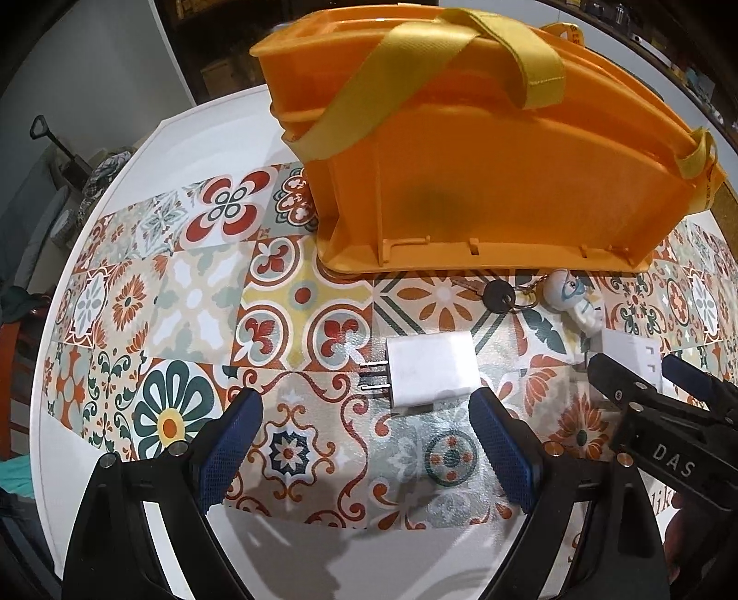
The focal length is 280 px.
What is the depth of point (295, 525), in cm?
12.8
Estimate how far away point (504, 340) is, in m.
0.162
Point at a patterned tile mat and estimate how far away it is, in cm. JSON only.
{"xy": [193, 295], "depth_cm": 19.4}
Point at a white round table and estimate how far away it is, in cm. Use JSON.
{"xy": [202, 129], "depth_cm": 32.4}
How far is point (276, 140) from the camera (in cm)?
27.2
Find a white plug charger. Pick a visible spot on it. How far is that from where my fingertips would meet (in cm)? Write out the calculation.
Where the fingertips would meet: at (365, 387), depth ≈ 13.1 cm
White plug charger: at (431, 371), depth ≈ 13.7 cm
Forward = object depth − fingertip depth = 13.7 − 13.1 = 0.6 cm
Right of the fingertips ≈ 3.3 cm
Down from the fingertips ≈ -0.6 cm
Distance = √(forward² + right² + down²) = √(0.6² + 3.3² + (-0.6)²) = 3.4 cm
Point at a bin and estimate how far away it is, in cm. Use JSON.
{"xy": [485, 153], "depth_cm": 9.9}
